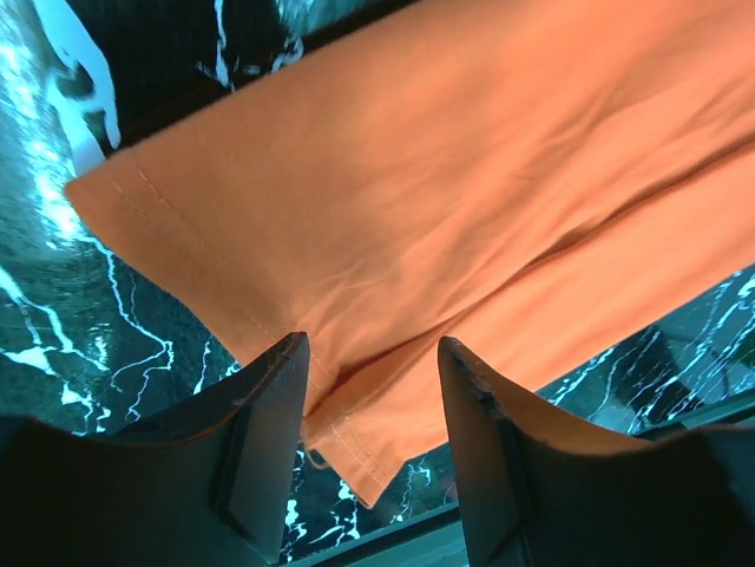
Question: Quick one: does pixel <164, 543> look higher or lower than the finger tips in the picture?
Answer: lower

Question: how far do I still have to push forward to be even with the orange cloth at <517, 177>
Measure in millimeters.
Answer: 50 mm

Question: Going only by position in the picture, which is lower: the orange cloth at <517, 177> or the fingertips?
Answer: the fingertips

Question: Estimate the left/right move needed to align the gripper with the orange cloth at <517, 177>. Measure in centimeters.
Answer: 4.9 cm to the right

